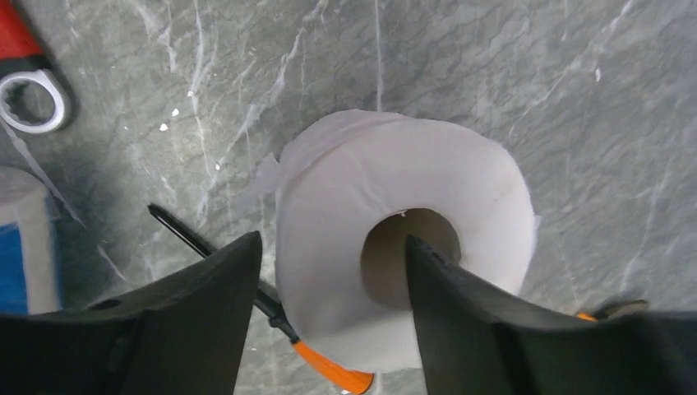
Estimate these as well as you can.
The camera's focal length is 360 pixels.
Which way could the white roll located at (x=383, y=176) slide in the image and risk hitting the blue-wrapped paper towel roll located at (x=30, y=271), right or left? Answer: Left.
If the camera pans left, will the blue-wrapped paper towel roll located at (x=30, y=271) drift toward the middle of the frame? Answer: Yes.
